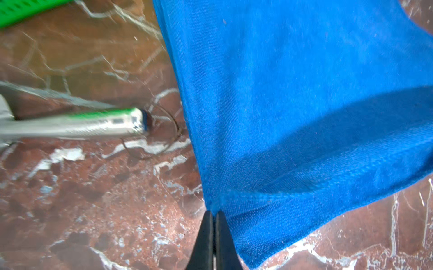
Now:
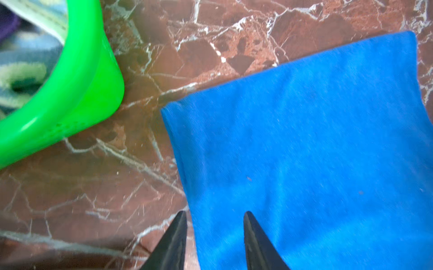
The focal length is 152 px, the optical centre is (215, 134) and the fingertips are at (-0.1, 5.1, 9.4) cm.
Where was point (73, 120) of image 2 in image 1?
out of view
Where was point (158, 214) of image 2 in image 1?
[174, 79]
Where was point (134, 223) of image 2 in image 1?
[152, 85]
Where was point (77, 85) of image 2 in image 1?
out of view
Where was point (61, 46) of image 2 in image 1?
out of view
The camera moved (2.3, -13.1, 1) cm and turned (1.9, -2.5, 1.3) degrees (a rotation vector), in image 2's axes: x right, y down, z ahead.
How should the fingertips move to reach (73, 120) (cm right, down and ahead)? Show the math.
Match in image 1: out of view, so can't triangulate
Depth ≈ 12.0 cm
Right of the camera = (x - centre x) * depth / focal length = (73 - 215) * 12.0 / 152 = -11.2 cm
Down from the camera = (y - centre y) * depth / focal length = (120 - 134) * 12.0 / 152 = -1.1 cm
From the fingertips = (right, down, depth) - fingertips = (-11.2, -1.1, 12.0) - (-0.1, 5.1, 9.4) = (-11.1, -6.2, 2.6) cm
If I closed now, would that point be between the fingertips? no
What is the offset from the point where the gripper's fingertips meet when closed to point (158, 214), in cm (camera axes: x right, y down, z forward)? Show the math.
Match in image 1: (174, 79)
Lens distortion: small
With the camera's turn undone = (174, 79) rotated by (-1.9, 2.5, -1.3) degrees = (180, 86)
Disparity in y = 86 - 214 = -128 px
Pixels from centre = 86 - 134 = -48 px
Depth = (focal length * move down - pixels from centre * move ahead) / disparity = (152 * (-13.1) - (-48) * 1) / (-128) = (-1991.2 - (-48)) / (-128) = -1943.2 / (-128) = 15.2 cm
Right of the camera ≈ -5.8 cm
Down from the camera ≈ 7.5 cm
From the fingertips = (right, down, depth) - fingertips = (-5.8, 7.5, 15.2) - (-0.1, 5.1, 9.4) = (-5.7, 2.4, 5.8) cm
If I closed now, would that point be between the fingertips? no
